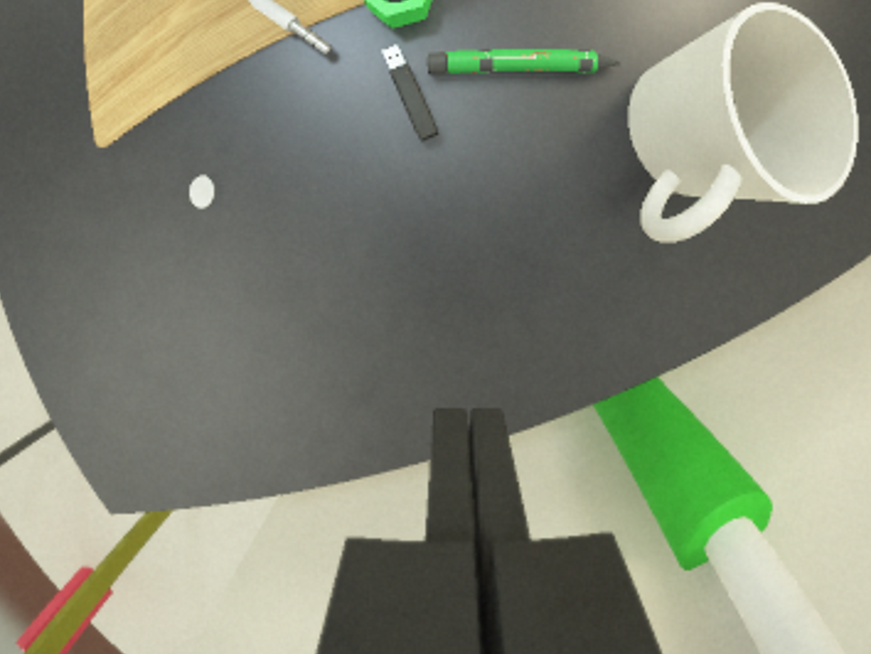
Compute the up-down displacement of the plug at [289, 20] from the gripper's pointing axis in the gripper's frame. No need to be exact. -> 16cm up.
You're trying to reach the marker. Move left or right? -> Right.
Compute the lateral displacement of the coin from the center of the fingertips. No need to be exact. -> 15cm left.
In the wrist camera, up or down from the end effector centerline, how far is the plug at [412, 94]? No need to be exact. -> 11cm up.
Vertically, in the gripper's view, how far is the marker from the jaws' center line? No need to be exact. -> 13cm up.
